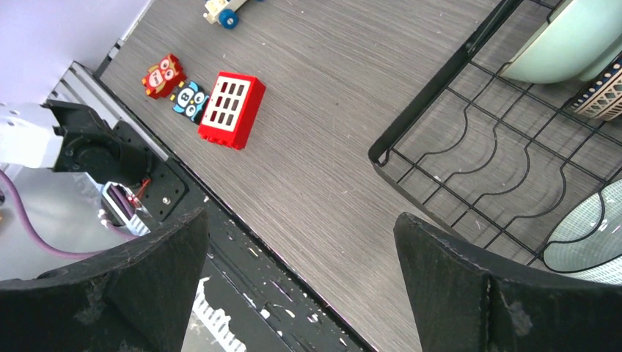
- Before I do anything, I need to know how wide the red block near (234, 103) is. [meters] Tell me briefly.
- Edge to edge, the red block near (234, 103) spans 0.068 m.
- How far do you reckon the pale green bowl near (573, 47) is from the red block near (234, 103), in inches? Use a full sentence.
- From the pale green bowl near (573, 47) to the red block near (234, 103) it is 14.3 in.
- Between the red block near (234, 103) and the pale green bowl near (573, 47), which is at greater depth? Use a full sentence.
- Of the red block near (234, 103) and the pale green bowl near (573, 47), the more remote from the camera is the red block.
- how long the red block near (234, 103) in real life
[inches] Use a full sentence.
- The object referred to as the red block near (234, 103) is roughly 4.0 in long.
